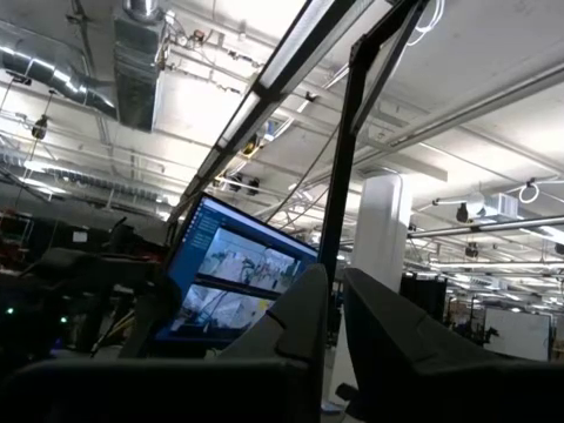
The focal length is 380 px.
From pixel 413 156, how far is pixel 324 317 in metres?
2.661

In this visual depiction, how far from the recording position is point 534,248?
11.715ft

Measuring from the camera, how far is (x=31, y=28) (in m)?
2.108

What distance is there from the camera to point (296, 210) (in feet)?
12.757

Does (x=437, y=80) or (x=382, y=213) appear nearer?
(x=437, y=80)

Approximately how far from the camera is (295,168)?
3.308 meters

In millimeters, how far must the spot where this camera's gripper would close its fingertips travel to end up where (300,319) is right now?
39

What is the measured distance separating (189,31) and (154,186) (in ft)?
9.753

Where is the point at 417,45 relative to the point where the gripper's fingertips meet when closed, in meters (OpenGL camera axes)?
(0.550, 0.712, -1.448)

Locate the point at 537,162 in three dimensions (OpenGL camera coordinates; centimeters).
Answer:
(150.8, 28.8, -216.0)

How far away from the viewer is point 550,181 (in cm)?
221.8

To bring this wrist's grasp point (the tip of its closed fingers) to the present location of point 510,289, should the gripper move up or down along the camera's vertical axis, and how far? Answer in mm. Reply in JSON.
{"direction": "down", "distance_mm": 894}

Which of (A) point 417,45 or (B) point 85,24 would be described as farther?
(B) point 85,24

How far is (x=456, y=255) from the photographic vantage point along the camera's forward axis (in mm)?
4026

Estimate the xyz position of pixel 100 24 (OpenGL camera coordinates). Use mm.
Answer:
(-886, 916, -1899)

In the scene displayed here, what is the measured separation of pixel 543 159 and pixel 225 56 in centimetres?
186.6

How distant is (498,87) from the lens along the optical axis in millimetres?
1634

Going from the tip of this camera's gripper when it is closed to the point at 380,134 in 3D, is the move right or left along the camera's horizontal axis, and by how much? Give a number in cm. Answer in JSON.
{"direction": "right", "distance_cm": 55.8}

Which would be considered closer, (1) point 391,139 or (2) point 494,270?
(1) point 391,139

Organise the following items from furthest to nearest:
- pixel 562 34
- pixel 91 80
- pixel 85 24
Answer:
pixel 91 80, pixel 85 24, pixel 562 34

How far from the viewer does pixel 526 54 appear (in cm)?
145.3

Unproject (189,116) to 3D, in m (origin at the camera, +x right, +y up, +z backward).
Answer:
(-0.653, 0.672, -2.744)

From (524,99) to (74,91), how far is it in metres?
2.549

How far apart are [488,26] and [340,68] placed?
727 millimetres

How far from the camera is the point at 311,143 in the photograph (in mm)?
2820

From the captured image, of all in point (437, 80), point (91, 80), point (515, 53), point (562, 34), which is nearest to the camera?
point (562, 34)

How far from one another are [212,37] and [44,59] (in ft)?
3.747
